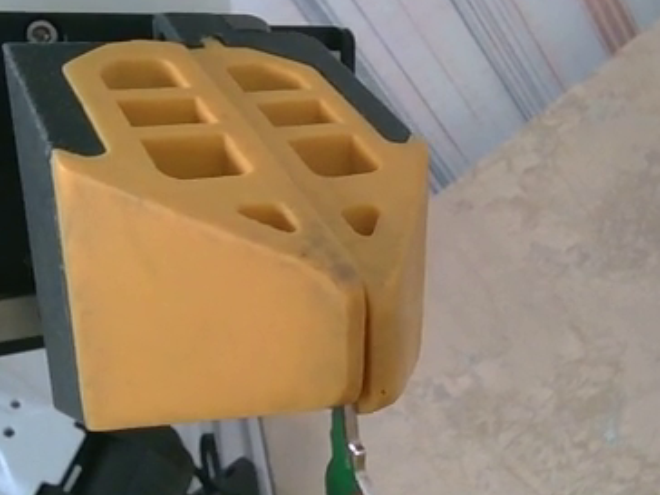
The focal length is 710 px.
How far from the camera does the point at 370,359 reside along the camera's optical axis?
0.071m

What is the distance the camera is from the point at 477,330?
0.494m

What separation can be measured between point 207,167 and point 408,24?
0.623 m

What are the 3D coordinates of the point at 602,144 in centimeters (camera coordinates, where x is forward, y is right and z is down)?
(55.5, 21.4, -8.1)

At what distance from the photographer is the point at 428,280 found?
576mm

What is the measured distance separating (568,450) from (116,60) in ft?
1.147

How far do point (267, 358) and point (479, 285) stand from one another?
1.557 feet

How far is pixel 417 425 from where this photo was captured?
466 mm

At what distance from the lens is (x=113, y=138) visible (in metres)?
0.078

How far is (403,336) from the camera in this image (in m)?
0.073

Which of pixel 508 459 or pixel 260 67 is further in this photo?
pixel 508 459

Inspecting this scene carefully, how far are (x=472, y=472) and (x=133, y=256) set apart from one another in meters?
0.377

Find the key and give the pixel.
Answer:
(345, 470)

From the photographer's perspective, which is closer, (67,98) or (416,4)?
(67,98)

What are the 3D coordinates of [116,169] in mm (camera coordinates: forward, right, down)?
(73, -22, -8)

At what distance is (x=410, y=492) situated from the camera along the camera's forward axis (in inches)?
16.88

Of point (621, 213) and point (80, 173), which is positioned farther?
point (621, 213)

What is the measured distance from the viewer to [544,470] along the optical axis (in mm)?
378
